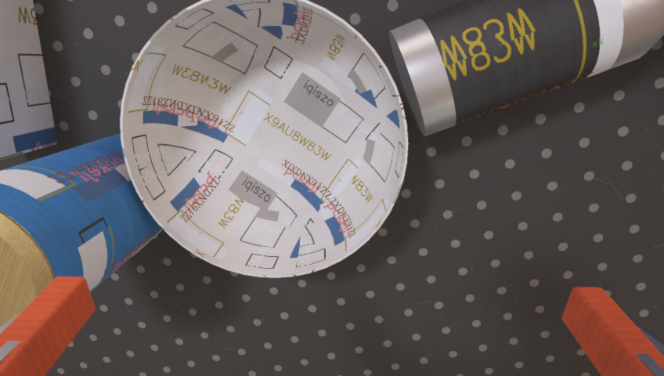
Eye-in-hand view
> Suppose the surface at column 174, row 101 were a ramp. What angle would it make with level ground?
Roughly 60°
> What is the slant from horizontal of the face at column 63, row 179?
Roughly 90°
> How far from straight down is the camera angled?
Roughly 19°
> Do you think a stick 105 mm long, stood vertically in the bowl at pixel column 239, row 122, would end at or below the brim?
Nope
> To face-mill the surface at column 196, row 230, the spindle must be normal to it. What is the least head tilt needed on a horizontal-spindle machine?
Roughly 7°
